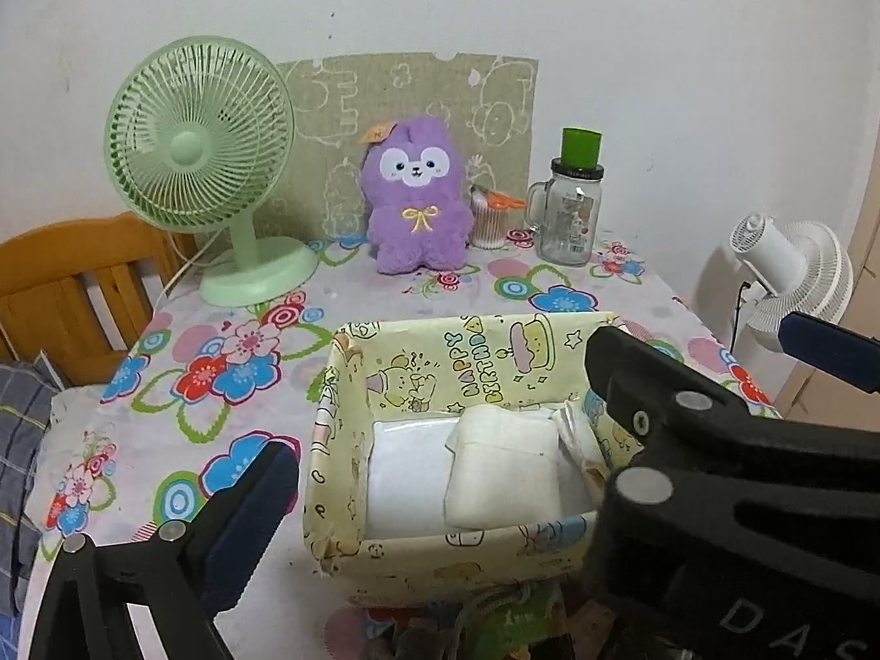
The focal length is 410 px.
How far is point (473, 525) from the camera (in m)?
0.226
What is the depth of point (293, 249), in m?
0.534
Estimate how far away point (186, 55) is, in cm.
24.9
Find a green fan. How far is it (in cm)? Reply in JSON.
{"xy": [201, 125], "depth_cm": 29.0}
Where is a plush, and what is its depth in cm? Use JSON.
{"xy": [413, 176], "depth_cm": 49.0}
